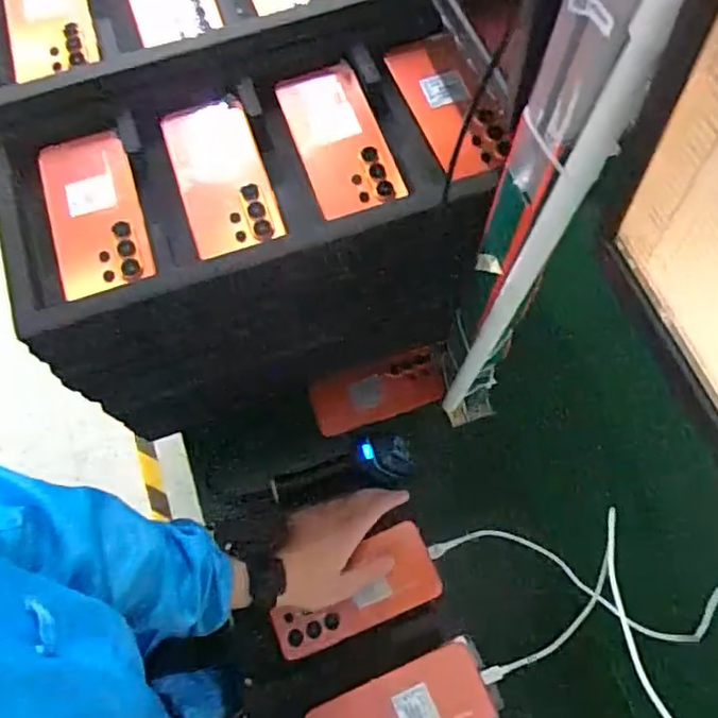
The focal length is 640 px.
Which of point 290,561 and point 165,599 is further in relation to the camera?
point 290,561

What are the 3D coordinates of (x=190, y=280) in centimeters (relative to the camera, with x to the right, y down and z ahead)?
(-14.2, -6.6, 53.6)

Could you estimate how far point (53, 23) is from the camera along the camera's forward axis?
61.1 centimetres

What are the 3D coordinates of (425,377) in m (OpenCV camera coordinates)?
(0.089, 0.025, 0.856)

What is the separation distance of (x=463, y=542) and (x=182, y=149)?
0.48 m

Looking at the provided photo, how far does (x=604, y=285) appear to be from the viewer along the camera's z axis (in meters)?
0.74

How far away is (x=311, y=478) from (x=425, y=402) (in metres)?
0.19

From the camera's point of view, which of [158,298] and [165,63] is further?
[165,63]

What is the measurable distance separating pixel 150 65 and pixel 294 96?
137mm

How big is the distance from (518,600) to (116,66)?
0.65m

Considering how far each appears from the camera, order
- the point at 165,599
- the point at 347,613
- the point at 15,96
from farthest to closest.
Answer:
the point at 347,613
the point at 15,96
the point at 165,599

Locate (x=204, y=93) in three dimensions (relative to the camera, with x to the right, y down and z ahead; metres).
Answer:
(-0.151, -0.258, 0.620)

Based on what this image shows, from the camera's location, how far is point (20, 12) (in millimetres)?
616

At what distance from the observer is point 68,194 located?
57.1cm

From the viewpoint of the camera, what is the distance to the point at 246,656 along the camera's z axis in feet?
2.07

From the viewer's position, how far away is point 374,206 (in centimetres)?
57.0

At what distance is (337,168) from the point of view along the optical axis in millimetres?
596

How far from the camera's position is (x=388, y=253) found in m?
0.58

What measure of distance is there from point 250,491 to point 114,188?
1.251 feet

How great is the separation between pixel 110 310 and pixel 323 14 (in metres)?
0.36

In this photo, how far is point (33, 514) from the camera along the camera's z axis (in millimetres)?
448

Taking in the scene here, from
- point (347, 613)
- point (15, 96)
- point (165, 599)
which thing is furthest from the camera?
point (347, 613)
